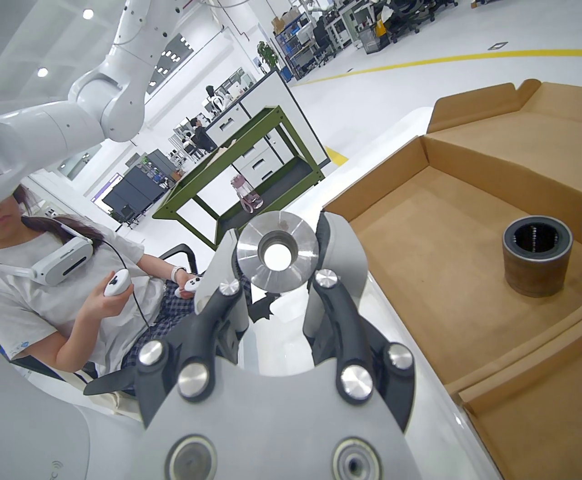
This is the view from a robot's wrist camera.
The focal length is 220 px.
<question>Give me the depth of the point at <390, 236>. Answer in metres. Format: JSON</question>
<answer>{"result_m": 0.355}</answer>
<question>What's the range from the camera to the point at <156, 368> in metres? Format: JSON</question>
<answer>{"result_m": 0.065}</answer>
<question>Which object has the greater depth, the point at <227, 227> or the point at <143, 144>? Format: JSON</question>
<answer>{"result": "point at <143, 144>"}</answer>
<question>What's farther from the viewpoint: the point at <274, 203> or the point at <127, 231>? Format: JSON</question>
<answer>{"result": "point at <127, 231>"}</answer>
<question>depth of the point at <88, 341>
Answer in metres. Format: JSON</question>
<answer>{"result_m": 0.516}</answer>
